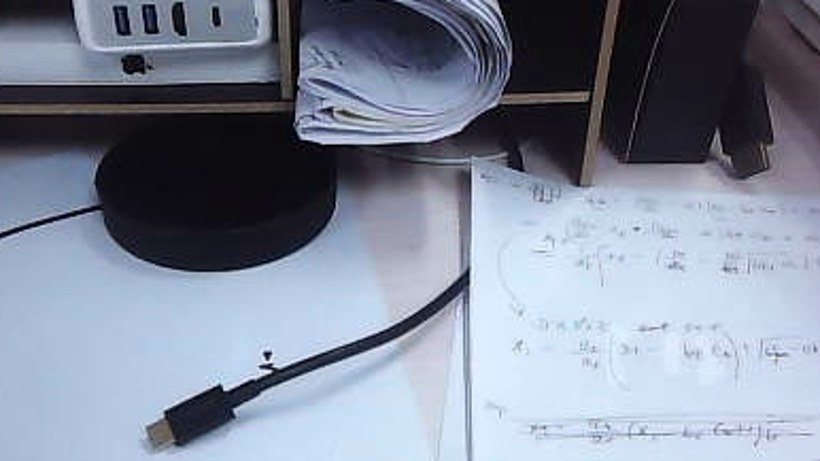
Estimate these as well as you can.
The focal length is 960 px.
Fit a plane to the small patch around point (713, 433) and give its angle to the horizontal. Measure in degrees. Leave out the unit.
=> 0
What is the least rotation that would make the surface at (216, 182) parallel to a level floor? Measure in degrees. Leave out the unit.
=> 1
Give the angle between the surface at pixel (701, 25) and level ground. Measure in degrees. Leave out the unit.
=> 89
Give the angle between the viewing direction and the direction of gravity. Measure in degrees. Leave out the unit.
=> 55
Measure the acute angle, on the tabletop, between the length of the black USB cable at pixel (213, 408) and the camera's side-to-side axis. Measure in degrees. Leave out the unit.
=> 21
